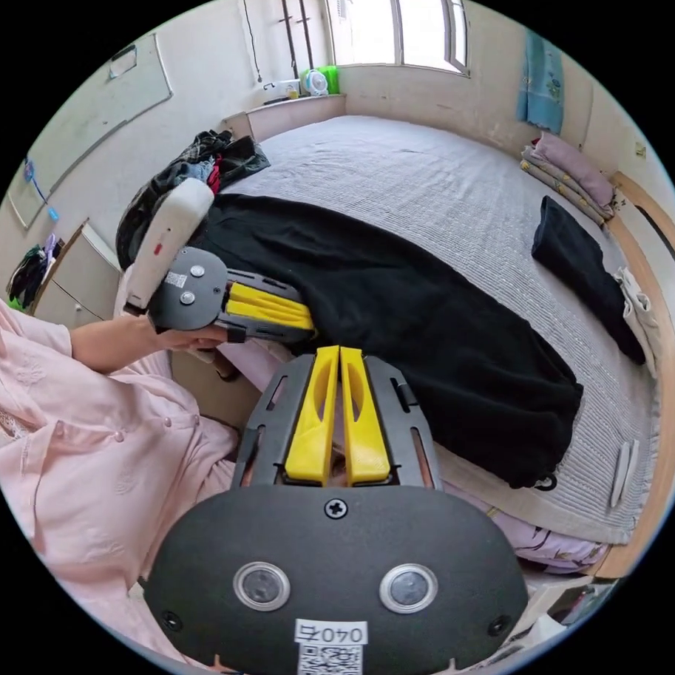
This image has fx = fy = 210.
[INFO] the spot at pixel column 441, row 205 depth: 22 in
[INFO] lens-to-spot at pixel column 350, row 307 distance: 14 in
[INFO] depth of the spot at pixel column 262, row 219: 20 in
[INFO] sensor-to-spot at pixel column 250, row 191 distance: 28 in
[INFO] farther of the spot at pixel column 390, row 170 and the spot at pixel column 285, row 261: the spot at pixel column 390, row 170
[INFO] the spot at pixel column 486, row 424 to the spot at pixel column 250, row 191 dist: 41 in
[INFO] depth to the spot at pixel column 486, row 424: 9 in
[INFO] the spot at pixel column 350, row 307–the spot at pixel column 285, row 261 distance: 8 in
